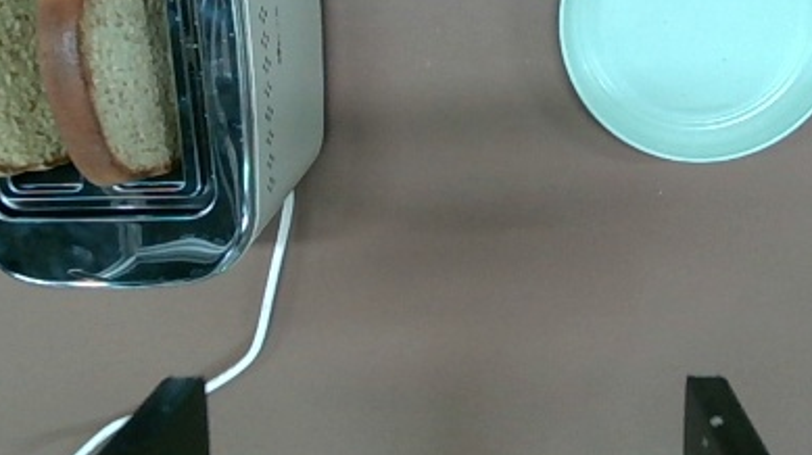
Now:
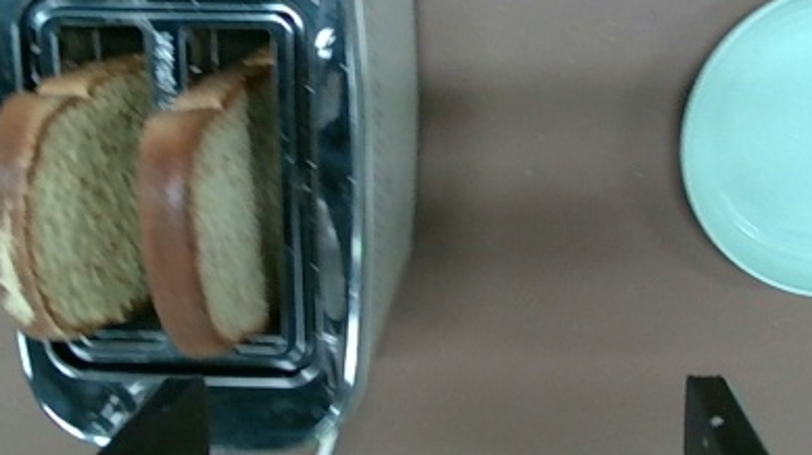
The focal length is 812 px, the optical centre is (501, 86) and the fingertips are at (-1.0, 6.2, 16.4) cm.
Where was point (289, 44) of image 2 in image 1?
out of view
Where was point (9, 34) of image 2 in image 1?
out of view
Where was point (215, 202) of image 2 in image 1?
[108, 49]
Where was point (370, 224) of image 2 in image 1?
[255, 75]
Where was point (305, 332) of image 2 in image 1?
[203, 175]
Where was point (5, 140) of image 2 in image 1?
out of view
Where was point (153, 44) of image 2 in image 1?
out of view
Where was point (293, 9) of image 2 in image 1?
out of view
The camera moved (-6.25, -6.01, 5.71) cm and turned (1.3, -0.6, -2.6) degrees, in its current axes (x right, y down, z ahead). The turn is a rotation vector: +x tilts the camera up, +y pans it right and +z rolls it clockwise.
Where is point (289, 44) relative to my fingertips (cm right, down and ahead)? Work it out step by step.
Same point in image 1: out of view, so can't triangulate
Depth ≈ 32.2 cm
Right of the camera = (x − centre x) × depth ÷ focal length = (289 − 501) × 32.2 ÷ 812 = -8.4 cm
Down from the camera = (y − centre y) × depth ÷ focal length = (44 − 86) × 32.2 ÷ 812 = -1.7 cm
Offset = (right, down, depth) − fingertips = (-8.4, -1.7, 32.2) − (-1.0, 6.2, 16.4) = (-7.4, -7.9, 15.8) cm
Would closing now pinch that exact spot? no
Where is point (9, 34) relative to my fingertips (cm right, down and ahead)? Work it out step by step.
Same point in image 1: out of view, so can't triangulate
Depth ≈ 32.0 cm
Right of the camera ≈ -19.6 cm
Down from the camera ≈ -2.1 cm
Offset = (right, down, depth) − fingertips = (-19.6, -2.1, 32.0) − (-1.0, 6.2, 16.4) = (-18.6, -8.3, 15.6) cm
Would closing now pinch that exact spot? no
